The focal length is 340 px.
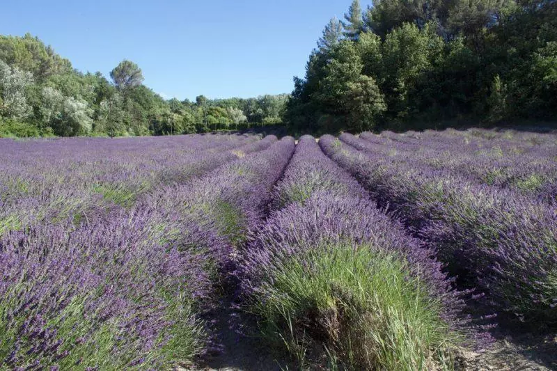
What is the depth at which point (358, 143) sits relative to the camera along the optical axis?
49.5 ft

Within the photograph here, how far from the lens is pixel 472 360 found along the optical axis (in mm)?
1830

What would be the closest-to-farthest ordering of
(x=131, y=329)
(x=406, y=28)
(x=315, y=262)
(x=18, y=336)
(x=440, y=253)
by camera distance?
(x=18, y=336) → (x=131, y=329) → (x=315, y=262) → (x=440, y=253) → (x=406, y=28)

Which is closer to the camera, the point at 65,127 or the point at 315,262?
the point at 315,262

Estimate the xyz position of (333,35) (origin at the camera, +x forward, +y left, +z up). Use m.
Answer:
(39.75, -6.40, 17.61)

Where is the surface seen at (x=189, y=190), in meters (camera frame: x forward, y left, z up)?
(4.16, 1.10, -0.06)

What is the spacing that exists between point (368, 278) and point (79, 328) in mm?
1439

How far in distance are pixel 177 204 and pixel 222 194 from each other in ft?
2.47

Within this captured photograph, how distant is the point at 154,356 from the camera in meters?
1.57

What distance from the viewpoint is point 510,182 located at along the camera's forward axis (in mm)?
4461

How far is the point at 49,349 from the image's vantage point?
1.20 meters

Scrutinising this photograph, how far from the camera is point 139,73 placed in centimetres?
7175

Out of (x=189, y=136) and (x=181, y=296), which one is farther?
(x=189, y=136)

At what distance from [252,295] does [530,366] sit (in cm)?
156

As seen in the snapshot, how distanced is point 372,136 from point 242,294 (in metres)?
20.4

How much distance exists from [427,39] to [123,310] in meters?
32.5

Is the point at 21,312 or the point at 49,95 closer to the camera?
the point at 21,312

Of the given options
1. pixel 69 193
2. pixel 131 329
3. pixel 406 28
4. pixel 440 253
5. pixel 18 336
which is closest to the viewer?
pixel 18 336

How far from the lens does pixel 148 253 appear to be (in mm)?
2086

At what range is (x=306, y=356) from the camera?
1891 mm

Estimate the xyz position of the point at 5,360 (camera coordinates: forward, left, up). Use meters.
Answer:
(1.10, 0.89, -0.57)

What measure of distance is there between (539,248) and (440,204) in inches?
45.5

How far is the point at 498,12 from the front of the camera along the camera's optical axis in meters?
27.3
